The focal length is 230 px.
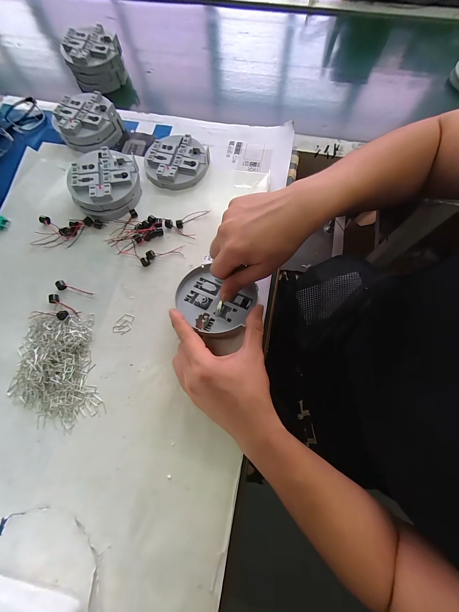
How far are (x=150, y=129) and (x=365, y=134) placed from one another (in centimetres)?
73.0

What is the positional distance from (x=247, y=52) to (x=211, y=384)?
0.689 meters

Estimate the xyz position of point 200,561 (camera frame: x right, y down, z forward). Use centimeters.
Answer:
(-3.0, 26.0, 23.6)

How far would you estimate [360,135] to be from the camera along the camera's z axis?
2.544 ft

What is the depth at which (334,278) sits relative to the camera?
0.415 m

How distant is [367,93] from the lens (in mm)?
661

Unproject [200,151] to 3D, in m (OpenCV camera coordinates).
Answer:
(-0.048, -0.258, 0.386)

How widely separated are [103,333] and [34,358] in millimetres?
87

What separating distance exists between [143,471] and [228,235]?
28.2 centimetres

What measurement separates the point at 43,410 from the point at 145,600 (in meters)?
0.225

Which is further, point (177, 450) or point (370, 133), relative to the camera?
point (370, 133)

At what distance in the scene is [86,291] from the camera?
332mm

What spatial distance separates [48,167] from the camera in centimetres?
39.8

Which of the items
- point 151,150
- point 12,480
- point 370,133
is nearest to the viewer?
point 12,480

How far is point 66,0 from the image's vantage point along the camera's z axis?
2.017 ft

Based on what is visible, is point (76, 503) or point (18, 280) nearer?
point (76, 503)

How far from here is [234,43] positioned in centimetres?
51.2

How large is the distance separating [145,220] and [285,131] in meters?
0.289

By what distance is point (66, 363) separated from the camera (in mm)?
291

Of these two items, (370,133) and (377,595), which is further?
(370,133)

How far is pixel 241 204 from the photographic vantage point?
250 mm

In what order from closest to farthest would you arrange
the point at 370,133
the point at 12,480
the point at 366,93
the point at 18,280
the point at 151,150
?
the point at 12,480
the point at 18,280
the point at 151,150
the point at 366,93
the point at 370,133

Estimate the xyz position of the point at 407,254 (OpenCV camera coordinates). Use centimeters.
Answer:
(41.2, -11.9, 53.5)
